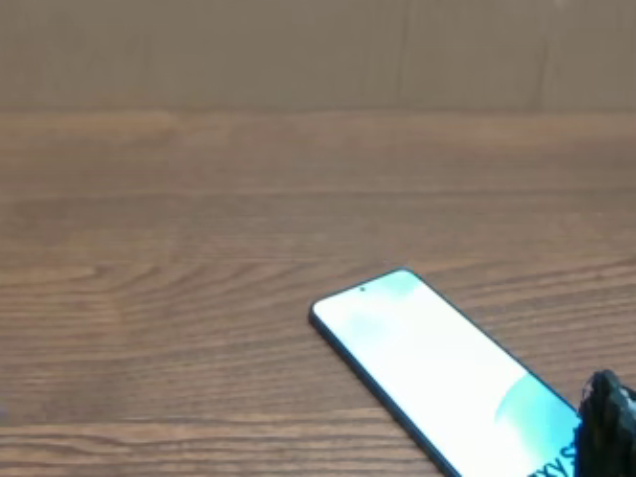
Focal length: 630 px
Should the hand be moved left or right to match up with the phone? right
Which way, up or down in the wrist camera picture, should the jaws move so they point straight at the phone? down
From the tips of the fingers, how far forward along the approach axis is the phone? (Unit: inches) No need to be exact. 6
